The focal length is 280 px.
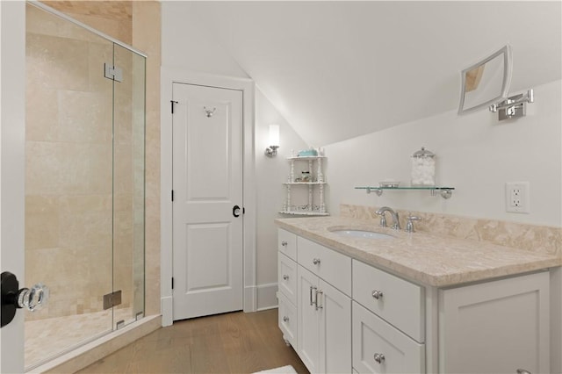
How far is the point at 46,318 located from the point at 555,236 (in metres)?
3.22

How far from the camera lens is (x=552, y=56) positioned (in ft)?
3.32

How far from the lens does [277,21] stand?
189 centimetres

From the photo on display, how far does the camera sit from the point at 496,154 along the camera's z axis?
1257 mm

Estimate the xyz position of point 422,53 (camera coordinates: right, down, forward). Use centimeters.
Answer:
(67, -63, 134)

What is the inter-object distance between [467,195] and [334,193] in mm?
1258

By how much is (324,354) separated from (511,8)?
1664 millimetres

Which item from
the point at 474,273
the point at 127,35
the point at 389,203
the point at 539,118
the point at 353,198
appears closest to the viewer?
the point at 474,273

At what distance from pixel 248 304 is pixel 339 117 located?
1.86 meters

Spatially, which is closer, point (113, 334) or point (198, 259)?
point (113, 334)

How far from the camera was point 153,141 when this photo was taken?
2389 mm

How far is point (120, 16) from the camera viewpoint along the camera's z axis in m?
2.63

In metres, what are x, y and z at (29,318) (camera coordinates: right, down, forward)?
(-1.90, 0.99, 2.15)

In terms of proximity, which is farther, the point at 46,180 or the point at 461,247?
the point at 46,180

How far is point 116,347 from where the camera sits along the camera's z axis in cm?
204

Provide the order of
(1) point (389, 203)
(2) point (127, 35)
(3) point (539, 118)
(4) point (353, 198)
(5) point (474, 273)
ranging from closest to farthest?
1. (5) point (474, 273)
2. (3) point (539, 118)
3. (1) point (389, 203)
4. (4) point (353, 198)
5. (2) point (127, 35)

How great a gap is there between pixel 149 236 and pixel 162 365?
968mm

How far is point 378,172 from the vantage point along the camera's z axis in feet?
6.59

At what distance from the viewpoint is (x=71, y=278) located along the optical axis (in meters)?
2.36

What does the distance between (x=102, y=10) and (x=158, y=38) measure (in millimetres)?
651

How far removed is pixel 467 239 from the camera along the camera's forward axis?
1.37m

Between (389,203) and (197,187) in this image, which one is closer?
(389,203)

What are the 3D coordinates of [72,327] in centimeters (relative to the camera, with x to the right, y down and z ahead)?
(-155, 104, 212)
